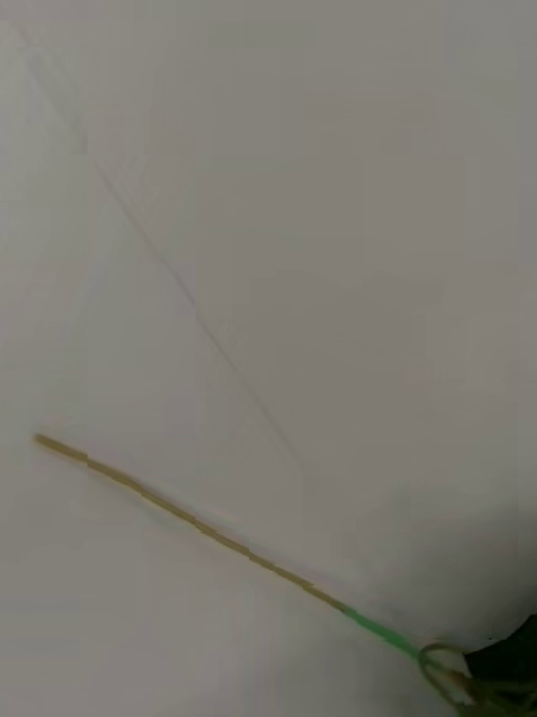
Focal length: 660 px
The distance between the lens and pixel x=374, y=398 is 256 mm.
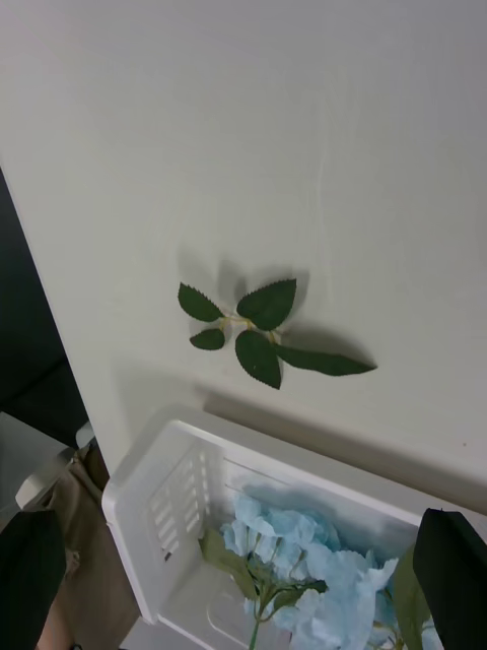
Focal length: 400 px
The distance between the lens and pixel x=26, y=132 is 319 mm.
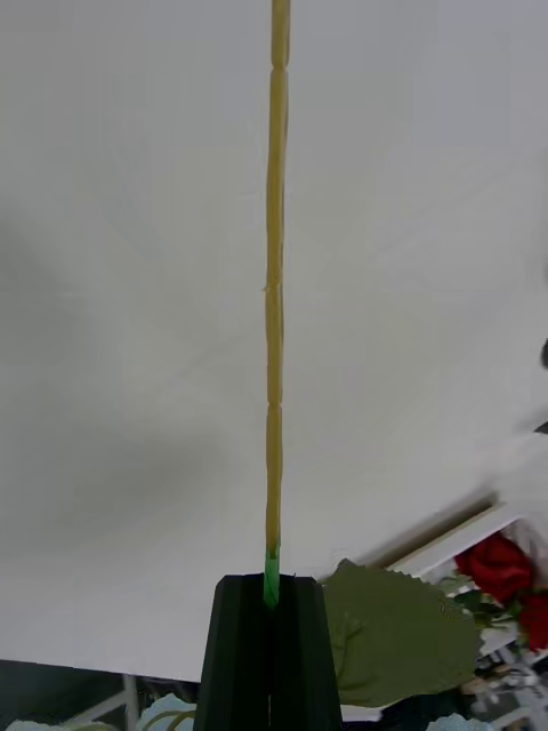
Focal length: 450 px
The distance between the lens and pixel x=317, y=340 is 289 mm.
